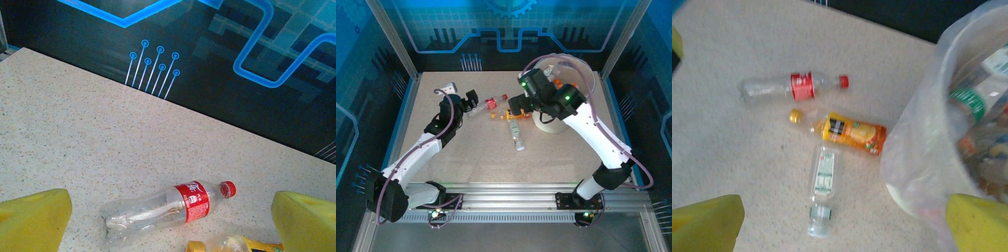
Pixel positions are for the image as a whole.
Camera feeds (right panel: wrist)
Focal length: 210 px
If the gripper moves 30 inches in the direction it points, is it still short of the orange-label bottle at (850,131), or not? no
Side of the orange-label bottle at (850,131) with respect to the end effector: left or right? right
